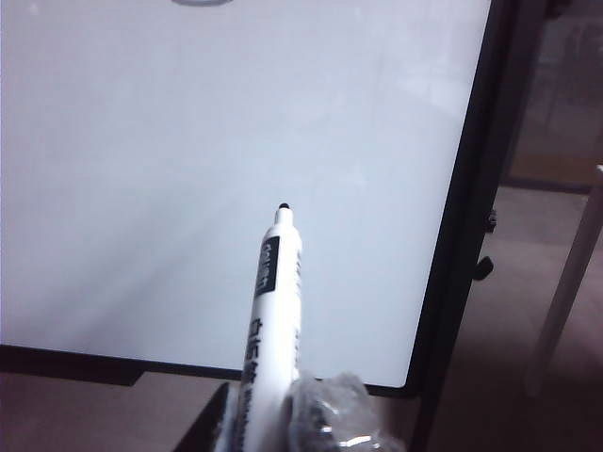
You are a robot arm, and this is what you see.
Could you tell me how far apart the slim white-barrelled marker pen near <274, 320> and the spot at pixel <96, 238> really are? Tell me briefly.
About 0.397 m apart.
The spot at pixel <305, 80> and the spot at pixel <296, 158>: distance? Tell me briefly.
Approximately 0.070 m.
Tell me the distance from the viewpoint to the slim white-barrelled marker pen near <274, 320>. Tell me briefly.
I'd estimate 0.113 m.
